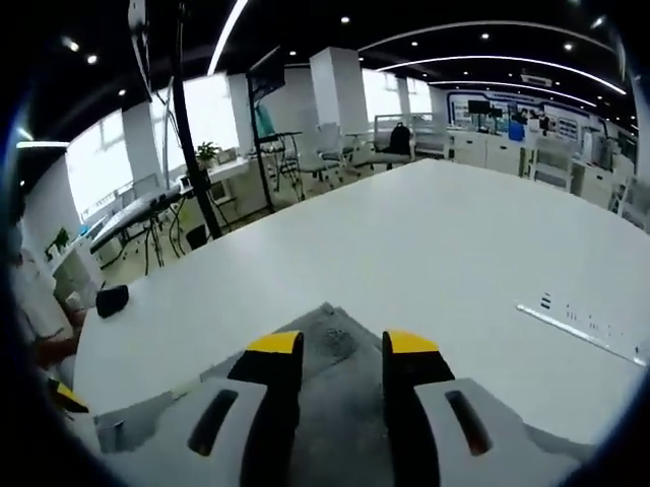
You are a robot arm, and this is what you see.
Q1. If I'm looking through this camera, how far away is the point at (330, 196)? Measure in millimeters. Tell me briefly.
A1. The depth of the point at (330, 196) is 498 mm.

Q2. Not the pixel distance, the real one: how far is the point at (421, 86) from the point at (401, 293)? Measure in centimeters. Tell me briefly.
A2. The distance from the point at (421, 86) to the point at (401, 293) is 711.3 cm.

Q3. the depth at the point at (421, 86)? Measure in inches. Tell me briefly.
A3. From where the picture was taken, the point at (421, 86) is about 195.8 in away.

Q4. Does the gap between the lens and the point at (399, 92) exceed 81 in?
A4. Yes

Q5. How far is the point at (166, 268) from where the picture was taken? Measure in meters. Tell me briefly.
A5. Measured from the camera, the point at (166, 268) is 0.314 m away.

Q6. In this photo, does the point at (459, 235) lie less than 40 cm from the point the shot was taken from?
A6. Yes

